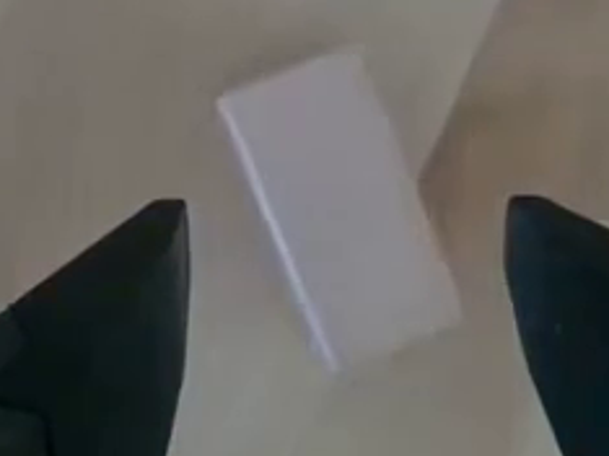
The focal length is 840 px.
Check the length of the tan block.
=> Estimated 67 millimetres.
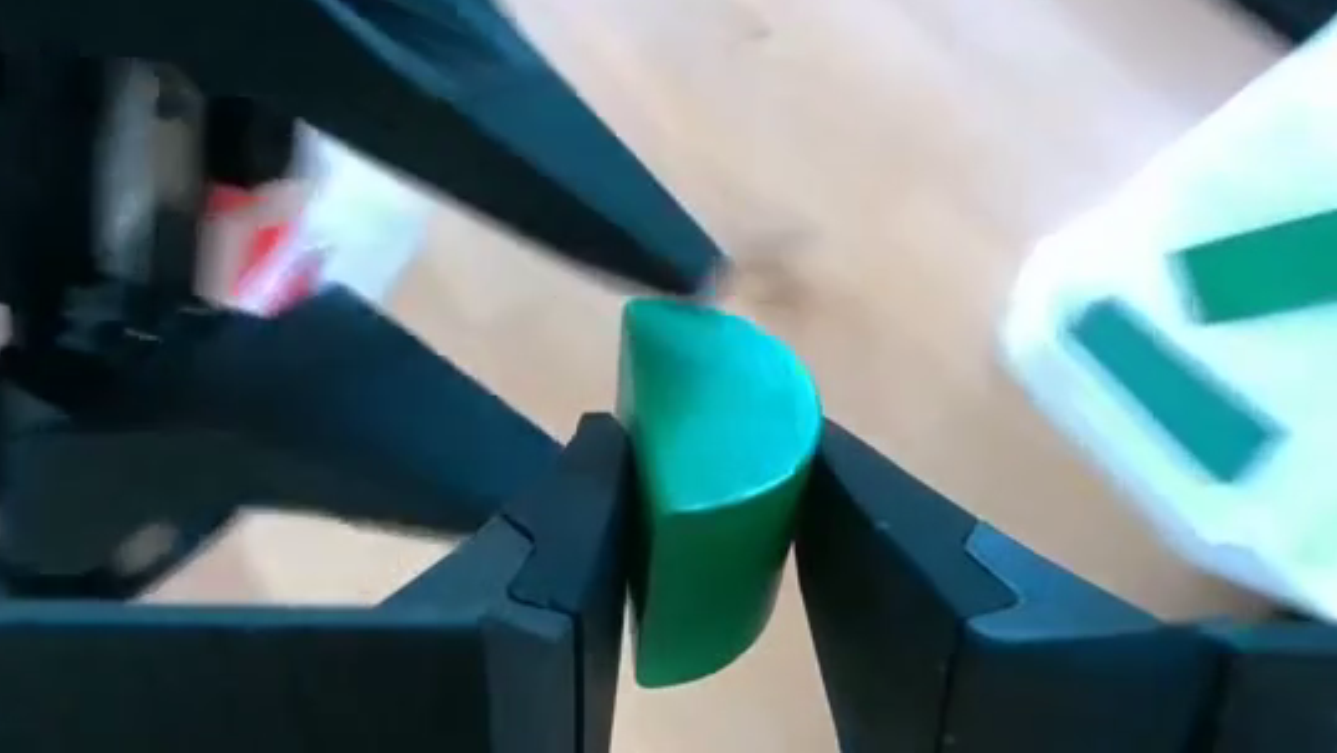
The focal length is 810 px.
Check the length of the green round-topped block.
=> Estimated 44 millimetres.
